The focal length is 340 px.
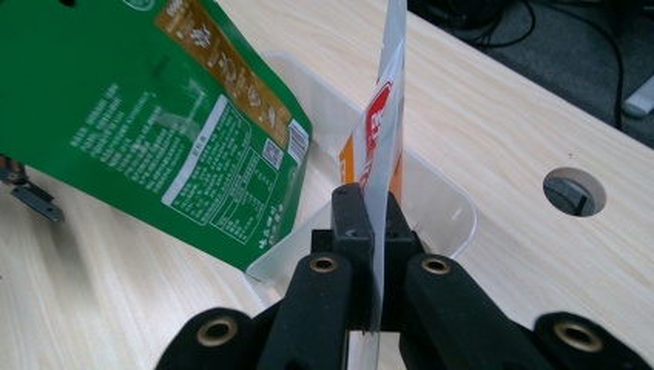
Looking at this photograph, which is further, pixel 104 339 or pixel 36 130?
pixel 104 339

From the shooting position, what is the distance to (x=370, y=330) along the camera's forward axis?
8.1 centimetres

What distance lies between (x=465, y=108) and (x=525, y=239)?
14.6cm

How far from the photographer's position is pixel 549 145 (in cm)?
31.7

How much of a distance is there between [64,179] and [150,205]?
44mm

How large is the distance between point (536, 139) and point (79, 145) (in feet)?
1.189

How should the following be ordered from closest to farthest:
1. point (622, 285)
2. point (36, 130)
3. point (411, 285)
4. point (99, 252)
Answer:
point (411, 285) → point (36, 130) → point (622, 285) → point (99, 252)

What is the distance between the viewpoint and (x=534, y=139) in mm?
323

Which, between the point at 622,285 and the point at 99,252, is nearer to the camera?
the point at 622,285

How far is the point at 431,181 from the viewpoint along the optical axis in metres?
0.226

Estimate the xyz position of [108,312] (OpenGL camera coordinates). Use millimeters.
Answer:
(-197, -114, -301)

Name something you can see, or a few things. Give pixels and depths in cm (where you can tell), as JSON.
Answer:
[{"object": "green packet", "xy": [153, 108], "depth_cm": 19.2}, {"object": "clear plastic bin", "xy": [443, 208]}]

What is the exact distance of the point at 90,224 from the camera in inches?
13.73

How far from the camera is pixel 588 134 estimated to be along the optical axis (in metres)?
0.317

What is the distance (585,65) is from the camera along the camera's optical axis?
3.723ft

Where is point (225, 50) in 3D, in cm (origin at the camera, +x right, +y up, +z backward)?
(-7.3, 9.9, -24.3)

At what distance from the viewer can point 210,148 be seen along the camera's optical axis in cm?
22.2

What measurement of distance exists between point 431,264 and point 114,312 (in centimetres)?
32.7
